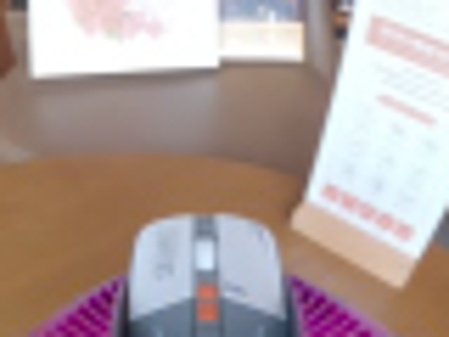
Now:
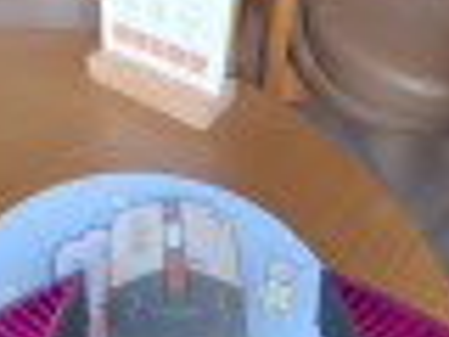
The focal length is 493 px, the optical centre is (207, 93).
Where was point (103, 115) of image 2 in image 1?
[311, 269]
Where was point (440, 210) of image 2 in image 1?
out of view
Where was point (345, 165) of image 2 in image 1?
out of view
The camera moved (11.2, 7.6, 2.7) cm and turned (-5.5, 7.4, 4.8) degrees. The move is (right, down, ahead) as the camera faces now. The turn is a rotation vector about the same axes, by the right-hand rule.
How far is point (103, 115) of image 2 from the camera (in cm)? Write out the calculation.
Same point in image 1: (311, 269)
Lens distortion: too large to triangulate
Estimated depth ~ 33.3 cm
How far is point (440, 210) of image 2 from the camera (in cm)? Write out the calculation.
Same point in image 1: out of view, so can't triangulate
Estimated depth ~ 99.7 cm
